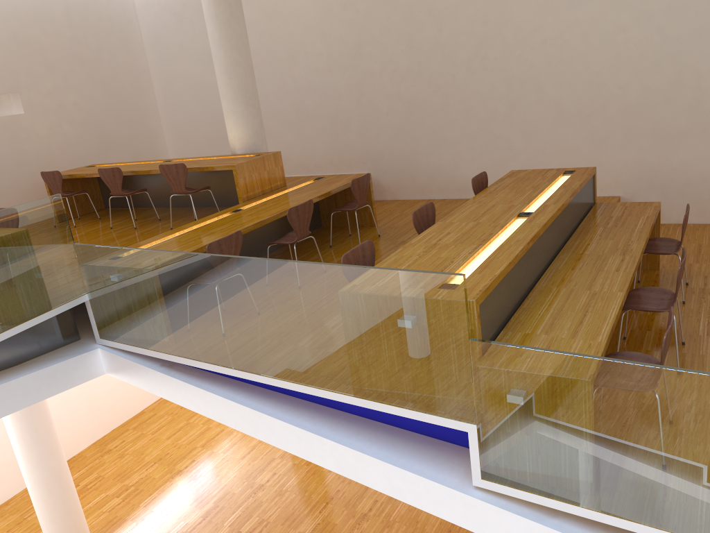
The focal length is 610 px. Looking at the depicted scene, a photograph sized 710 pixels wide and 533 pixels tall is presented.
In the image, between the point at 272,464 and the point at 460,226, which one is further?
the point at 272,464

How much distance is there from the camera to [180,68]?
30.5ft

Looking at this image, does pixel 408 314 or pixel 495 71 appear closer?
pixel 408 314

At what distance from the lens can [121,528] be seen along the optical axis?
23.4 feet

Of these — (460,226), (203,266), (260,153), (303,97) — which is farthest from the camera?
(303,97)

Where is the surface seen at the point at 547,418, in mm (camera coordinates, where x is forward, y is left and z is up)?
(2746, -859, -680)

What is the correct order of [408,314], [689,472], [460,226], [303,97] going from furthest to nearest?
[303,97] > [460,226] > [408,314] > [689,472]

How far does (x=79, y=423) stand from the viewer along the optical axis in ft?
28.9

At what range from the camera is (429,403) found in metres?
3.11

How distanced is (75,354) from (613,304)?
3.75 meters

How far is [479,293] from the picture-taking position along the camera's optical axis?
117 inches

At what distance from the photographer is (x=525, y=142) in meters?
7.10

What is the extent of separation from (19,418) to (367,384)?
4540 mm

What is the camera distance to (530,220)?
4.08m

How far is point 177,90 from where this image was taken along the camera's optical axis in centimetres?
947

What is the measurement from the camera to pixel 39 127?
26.7 feet

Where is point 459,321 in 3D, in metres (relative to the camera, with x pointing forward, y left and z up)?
(2.84, -0.48, -0.25)

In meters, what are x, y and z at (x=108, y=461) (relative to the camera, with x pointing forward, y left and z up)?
(8.51, 3.41, -2.69)

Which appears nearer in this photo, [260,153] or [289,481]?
[260,153]

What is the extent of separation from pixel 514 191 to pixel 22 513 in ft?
23.2

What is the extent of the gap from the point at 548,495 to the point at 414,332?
0.97 m

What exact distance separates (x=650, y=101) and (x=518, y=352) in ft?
15.6

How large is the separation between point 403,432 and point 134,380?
220 cm
